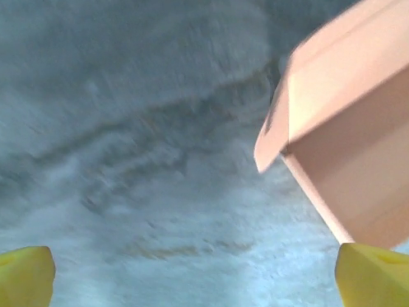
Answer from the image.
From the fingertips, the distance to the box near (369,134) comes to 25 cm.
